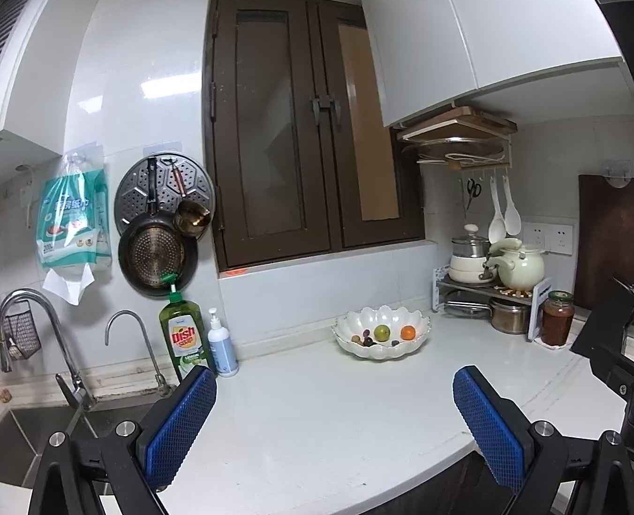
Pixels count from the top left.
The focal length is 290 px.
depth to the white scalloped bowl at (382,351): 0.66 meters
farther item, the cream kettle at (521,265) vs the metal rack at (479,291): the metal rack
depth at the green dish soap bottle at (184,335): 0.63 meters
the point at (237,347) z distance from camera: 0.78 meters
the white pump bottle at (222,346) depth: 0.68 meters
